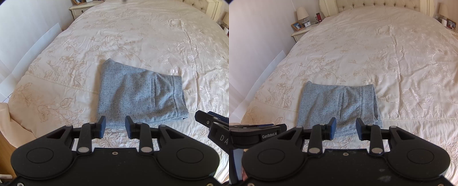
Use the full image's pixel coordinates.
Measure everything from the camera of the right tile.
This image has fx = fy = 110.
the camera and the cream embroidered bedspread at (393,60) more than 9 inches apart?
Answer: yes
Is it the spot at pixel (386,127) or the nightstand at (300,33) that's closer to the camera?
Answer: the spot at pixel (386,127)
Estimate how far from the lens the spot at pixel (352,73) is. [inches]
Answer: 19.1 inches
From where the camera sits, does the spot at pixel (318,43) lie nearer than the lamp at (302,14)?
Answer: yes
Which is at less depth: the spot at pixel (355,139) or the spot at pixel (331,99)?
Answer: the spot at pixel (355,139)
Camera distance of the spot at pixel (409,40)? [inches]
Answer: 22.3 inches
Quick one: depth of the spot at pixel (415,37)? [inches]
Answer: 22.7 inches
